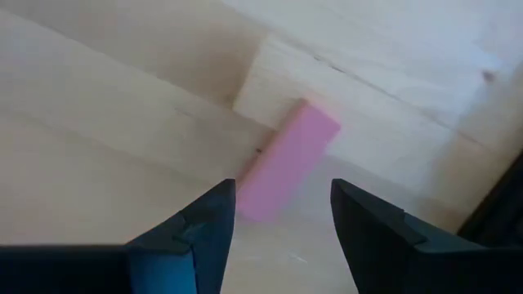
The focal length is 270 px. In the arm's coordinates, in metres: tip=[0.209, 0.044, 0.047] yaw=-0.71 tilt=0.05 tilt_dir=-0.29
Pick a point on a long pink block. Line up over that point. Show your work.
Long pink block: at (286, 162)
Where the gripper would land: (275, 145)
Gap right in the image: about 0.008 m
Gap up in the image: about -0.012 m
Image right, in the arm's axes = (cos(yaw), sin(yaw)) = (cos(-0.71), sin(-0.71)) = (0.758, -0.652)
Image up, in the arm's axes = (-sin(yaw), cos(yaw)) = (0.652, 0.758)
Move = gap right * image right + gap up * image up = 0.008 * (0.758, -0.652) + (-0.012) * (0.652, 0.758) = (-0.002, -0.014) m
New position = tip + move = (0.209, 0.044) + (-0.002, -0.014) = (0.207, 0.030) m
Distance to move = sqrt((-0.002)^2 + (-0.014)^2) = 0.014 m
Lined up to begin with (within 0.02 m)? 0.014 < 0.02, so yes
